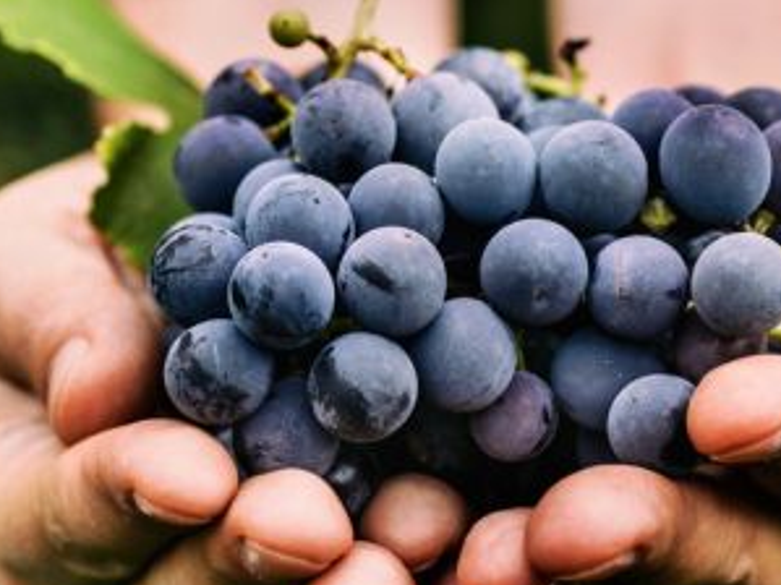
distance from the blue grape at pixel (714, 165) to the bunch of grapes at pixel (500, 259) is roughly 0.034 metres
Comparing pixel (66, 197) with pixel (479, 484), the nearer to the camera is pixel (479, 484).
The bunch of grapes is at a depth of 0.282 metres.
In camera coordinates, the blue grape at pixel (714, 165) has a depth of 0.289 metres.
Between pixel (612, 69) and pixel (656, 168), the one more in the foreground is pixel (656, 168).
